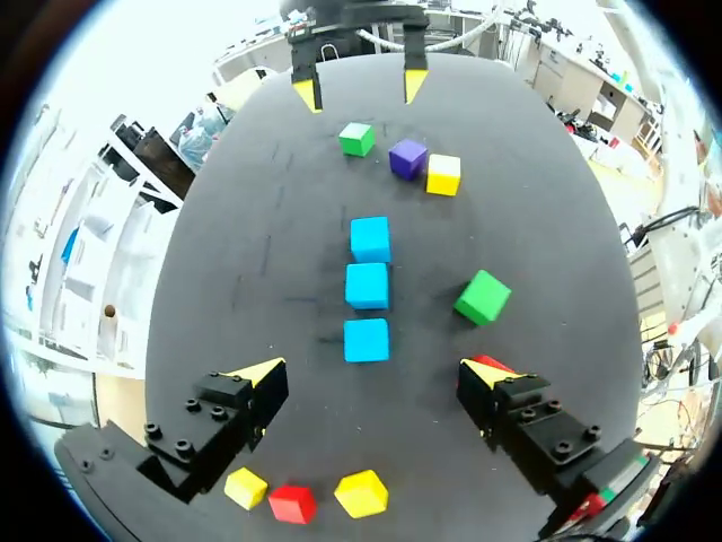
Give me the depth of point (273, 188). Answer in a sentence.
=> Seen from the camera, point (273, 188) lies at a depth of 10.7in.
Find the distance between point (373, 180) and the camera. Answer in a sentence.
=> The camera is separated from point (373, 180) by 9.9in.
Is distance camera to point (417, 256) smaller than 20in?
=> yes
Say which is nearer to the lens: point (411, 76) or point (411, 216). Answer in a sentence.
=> In the depth comparison of point (411, 76) and point (411, 216), the closer one is point (411, 76).
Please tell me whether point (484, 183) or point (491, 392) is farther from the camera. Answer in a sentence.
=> Between point (484, 183) and point (491, 392), the more distant from the lens is point (484, 183).
